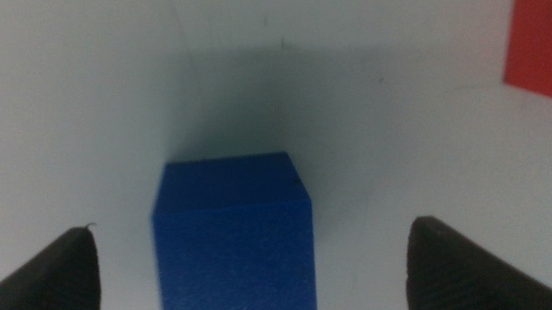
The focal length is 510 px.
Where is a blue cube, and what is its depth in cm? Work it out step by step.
Position in the image: (233, 206)
Opposite edges: (156, 248), (312, 240)
Span in the image = sqrt((312 - 156)^2 + (248 - 240)^2) = 156 px
Actual span: about 4.6 cm
Distance = focal length * actual span / span in the image = 510 * 4.6 / 156 = 15.0 cm
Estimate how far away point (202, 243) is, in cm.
14.8
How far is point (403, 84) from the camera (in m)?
0.192
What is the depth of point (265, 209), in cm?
14.7
